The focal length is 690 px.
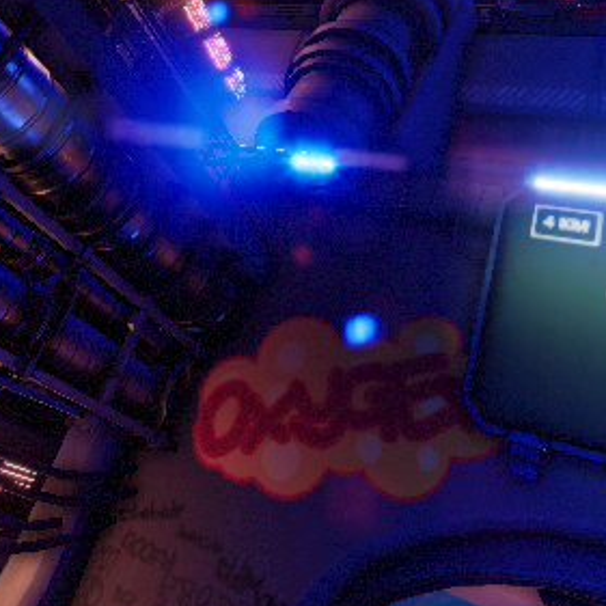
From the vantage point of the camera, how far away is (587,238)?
15.4 meters

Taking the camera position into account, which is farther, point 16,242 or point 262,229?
point 262,229

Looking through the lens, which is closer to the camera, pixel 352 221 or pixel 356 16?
pixel 356 16

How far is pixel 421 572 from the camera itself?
17192 mm

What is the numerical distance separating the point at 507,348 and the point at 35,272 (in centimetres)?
957

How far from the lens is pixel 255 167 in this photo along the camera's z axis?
1918 cm

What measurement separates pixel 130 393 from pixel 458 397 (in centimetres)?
700

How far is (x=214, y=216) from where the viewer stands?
14.9 metres

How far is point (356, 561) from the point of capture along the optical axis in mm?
15998

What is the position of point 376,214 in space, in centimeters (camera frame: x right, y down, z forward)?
(189, -240, 1791)

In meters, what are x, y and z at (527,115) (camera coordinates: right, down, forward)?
(6.65, -5.64, 20.00)

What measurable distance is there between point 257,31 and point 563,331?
15.5m

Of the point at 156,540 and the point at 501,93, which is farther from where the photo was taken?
the point at 501,93

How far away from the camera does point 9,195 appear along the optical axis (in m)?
10.7

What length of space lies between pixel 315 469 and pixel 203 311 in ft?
13.6

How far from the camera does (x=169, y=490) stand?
1685cm

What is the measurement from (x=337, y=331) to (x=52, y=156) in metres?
8.44

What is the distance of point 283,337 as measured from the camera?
1741 centimetres

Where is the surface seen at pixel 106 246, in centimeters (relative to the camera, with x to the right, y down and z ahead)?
(-378, -115, 1320)

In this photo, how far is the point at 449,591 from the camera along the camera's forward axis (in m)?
23.6

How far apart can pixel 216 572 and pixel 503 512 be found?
5.98m

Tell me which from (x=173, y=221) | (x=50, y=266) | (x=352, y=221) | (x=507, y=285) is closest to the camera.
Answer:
(x=50, y=266)

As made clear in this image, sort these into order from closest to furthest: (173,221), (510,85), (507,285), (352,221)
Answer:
(173,221) → (507,285) → (352,221) → (510,85)
